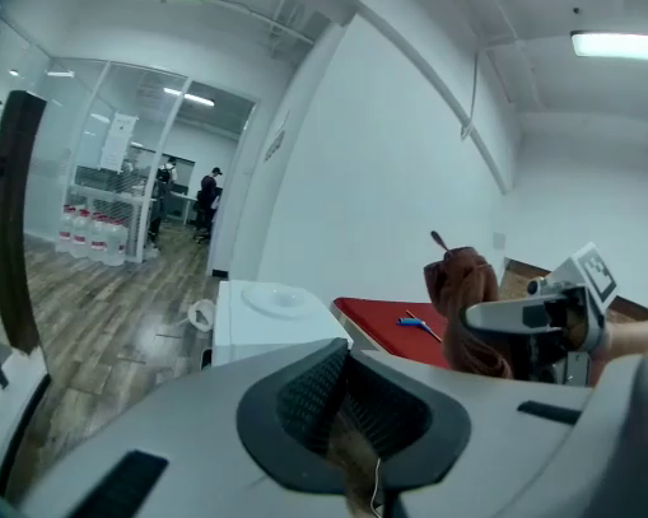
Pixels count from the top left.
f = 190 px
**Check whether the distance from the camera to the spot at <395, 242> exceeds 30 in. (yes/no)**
yes

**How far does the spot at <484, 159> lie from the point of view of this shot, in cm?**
about 122.4 cm

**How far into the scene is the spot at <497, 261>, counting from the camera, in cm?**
about 168.9 cm

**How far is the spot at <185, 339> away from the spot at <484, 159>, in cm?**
about 281.8 cm

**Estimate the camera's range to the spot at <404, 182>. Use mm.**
about 901 mm

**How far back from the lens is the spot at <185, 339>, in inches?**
about 48.0 in

